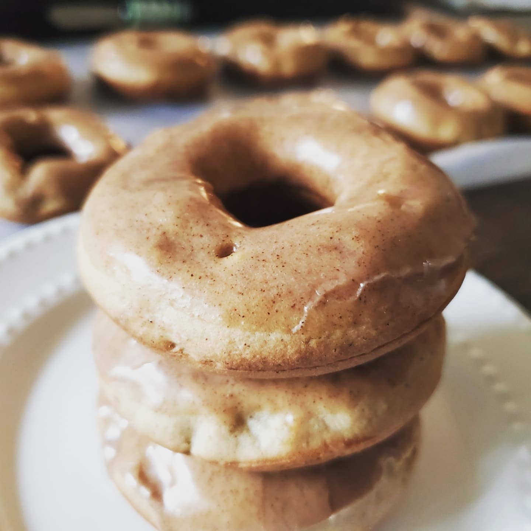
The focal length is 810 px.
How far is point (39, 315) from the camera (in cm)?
25.8
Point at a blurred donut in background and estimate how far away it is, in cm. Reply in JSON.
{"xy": [435, 109], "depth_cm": 42.0}
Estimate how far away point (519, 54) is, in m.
0.573
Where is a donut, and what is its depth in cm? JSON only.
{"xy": [274, 240], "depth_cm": 18.2}
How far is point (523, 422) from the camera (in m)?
0.228
